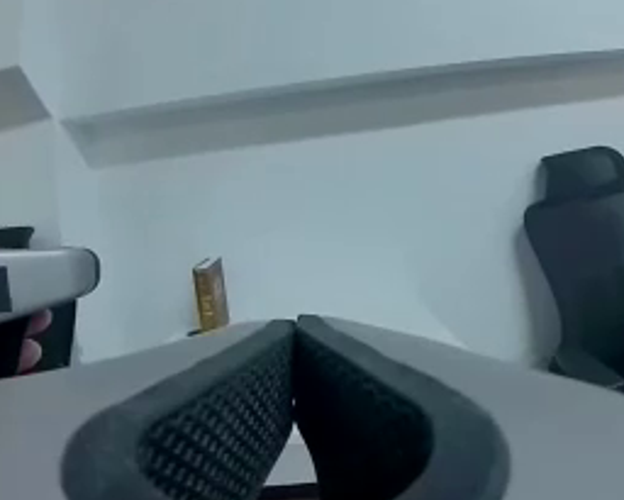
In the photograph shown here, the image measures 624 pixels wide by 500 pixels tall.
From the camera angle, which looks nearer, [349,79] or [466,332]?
[349,79]

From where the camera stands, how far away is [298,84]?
0.991 meters

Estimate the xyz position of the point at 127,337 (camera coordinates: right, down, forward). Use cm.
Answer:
(-63.8, 33.4, 126.7)

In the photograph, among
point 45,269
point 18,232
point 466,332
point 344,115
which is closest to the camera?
point 45,269

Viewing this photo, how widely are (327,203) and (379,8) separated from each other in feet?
2.131

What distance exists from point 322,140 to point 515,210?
737mm

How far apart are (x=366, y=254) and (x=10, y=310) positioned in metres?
1.154

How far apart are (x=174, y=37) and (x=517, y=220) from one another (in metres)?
1.319

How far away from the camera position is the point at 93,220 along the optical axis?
3.851 ft

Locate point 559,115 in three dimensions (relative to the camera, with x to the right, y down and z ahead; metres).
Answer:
(0.951, -0.452, 1.187)

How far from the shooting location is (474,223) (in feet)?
4.067

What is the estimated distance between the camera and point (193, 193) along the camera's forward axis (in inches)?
46.74

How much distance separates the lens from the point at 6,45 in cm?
74.8

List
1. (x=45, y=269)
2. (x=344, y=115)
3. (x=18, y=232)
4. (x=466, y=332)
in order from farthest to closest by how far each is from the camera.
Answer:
1. (x=466, y=332)
2. (x=344, y=115)
3. (x=18, y=232)
4. (x=45, y=269)

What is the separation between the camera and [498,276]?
1276 mm

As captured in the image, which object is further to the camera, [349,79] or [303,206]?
[303,206]

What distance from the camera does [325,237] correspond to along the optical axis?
1227 mm

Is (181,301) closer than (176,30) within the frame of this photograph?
No

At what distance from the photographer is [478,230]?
4.083 feet

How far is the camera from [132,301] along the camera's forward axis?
1.245 m

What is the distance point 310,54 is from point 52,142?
84.3 cm

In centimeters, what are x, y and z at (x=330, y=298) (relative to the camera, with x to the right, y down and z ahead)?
(6.0, 16.3, 126.2)

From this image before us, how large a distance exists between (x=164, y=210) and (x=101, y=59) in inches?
21.12
